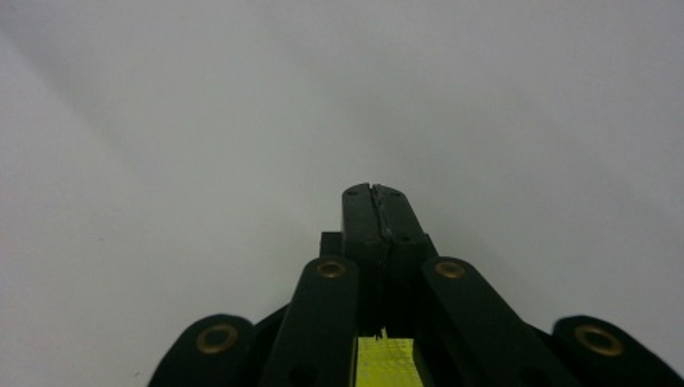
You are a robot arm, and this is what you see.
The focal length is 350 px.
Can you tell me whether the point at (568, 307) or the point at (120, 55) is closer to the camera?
the point at (568, 307)
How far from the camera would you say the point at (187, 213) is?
6.4 inches
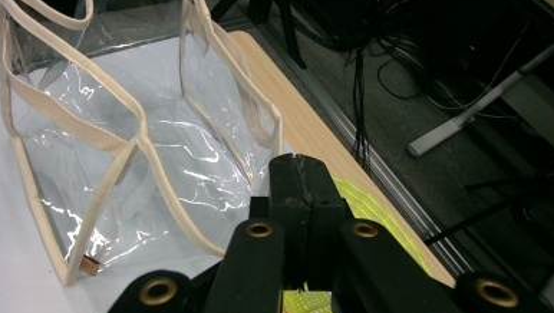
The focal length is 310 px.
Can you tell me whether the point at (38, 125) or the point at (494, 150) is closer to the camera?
the point at (38, 125)
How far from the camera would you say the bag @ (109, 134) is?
9.7 inches
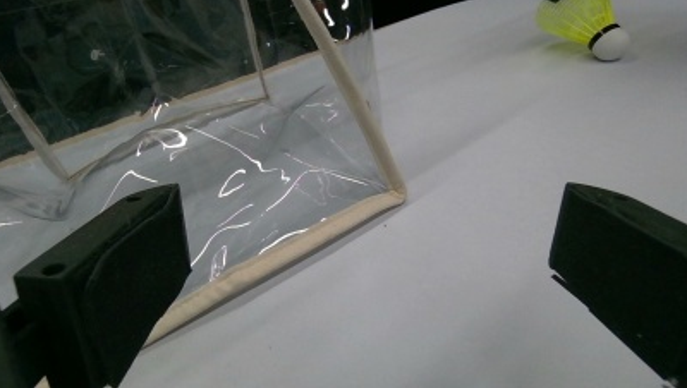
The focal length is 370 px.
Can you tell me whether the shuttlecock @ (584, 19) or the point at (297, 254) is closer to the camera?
the point at (297, 254)
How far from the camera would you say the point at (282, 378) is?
5.4 inches
